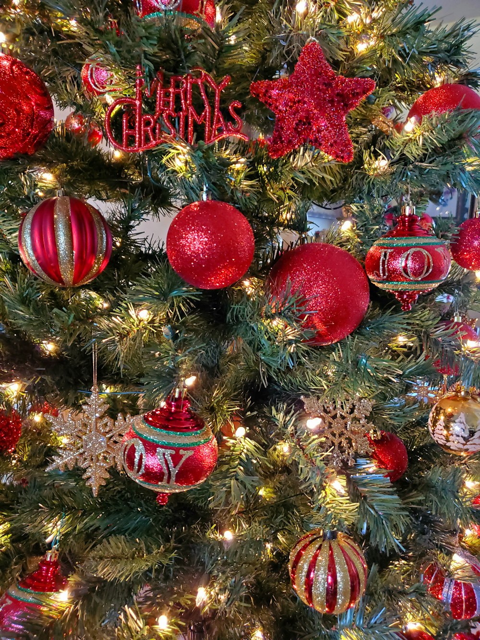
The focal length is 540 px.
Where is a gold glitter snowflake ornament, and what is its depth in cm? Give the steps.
Position in the image: (90, 441)
Edge pixels: (93, 495), (95, 384)
Size in pixels = √((95 - 93)² + (495 - 384)²) = 111 px
True size ≈ 11.0 cm
Distance = focal length × true size / size in pixels = 540 × 11.0 / 111 = 53.5 cm
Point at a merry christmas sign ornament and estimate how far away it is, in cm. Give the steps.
Position in the image: (173, 113)
Edge pixels: (105, 121), (241, 105)
Size in pixels = √((241 - 105)² + (121 - 105)²) = 137 px
True size ≈ 11.1 cm
Distance = focal length × true size / size in pixels = 540 × 11.1 / 137 = 43.8 cm
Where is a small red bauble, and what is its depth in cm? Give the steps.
Position in the image: (169, 449)
Edge pixels: (136, 481), (201, 418)
Size in pixels = √((201 - 136)² + (481 - 418)²) = 91 px
True size ≈ 7.8 cm
Distance = focal length × true size / size in pixels = 540 × 7.8 / 91 = 46.3 cm
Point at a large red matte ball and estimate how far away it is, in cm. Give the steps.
Position in the image: (323, 288)
Edge pixels: (290, 251), (356, 327)
Size in pixels = √((356 - 290)² + (327 - 251)²) = 101 px
True size ≈ 8.9 cm
Distance = focal length × true size / size in pixels = 540 × 8.9 / 101 = 47.6 cm
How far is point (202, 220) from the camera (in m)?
0.438
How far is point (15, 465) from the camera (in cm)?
68.3
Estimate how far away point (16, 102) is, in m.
0.460
